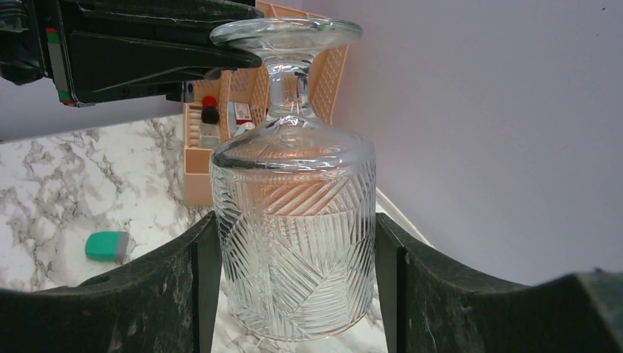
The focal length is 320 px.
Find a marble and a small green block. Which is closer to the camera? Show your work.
Marble: at (92, 180), depth ≈ 56.7 cm
Small green block: at (106, 243), depth ≈ 47.8 cm
Comparison: 47.8 < 56.7
Closer: small green block
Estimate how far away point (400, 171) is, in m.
0.74
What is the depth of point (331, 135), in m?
0.12
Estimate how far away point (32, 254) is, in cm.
45.6
